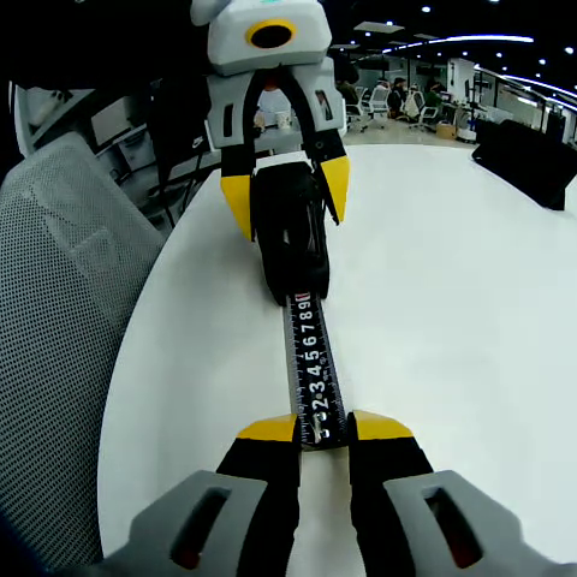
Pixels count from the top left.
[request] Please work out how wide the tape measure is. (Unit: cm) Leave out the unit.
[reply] 2.5
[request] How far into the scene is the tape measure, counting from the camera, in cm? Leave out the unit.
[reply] 11.5
